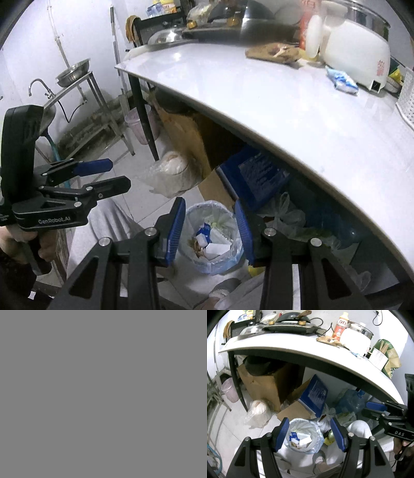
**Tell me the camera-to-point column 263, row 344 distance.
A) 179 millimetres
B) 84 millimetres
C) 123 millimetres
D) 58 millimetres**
A

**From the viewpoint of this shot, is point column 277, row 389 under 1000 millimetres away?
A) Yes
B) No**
A

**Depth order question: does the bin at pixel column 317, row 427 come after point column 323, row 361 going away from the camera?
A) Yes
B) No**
A

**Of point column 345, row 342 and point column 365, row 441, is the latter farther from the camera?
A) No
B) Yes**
A

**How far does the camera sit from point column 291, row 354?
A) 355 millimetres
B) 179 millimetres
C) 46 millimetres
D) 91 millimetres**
B

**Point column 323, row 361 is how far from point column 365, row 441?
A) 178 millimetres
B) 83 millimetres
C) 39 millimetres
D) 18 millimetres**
A

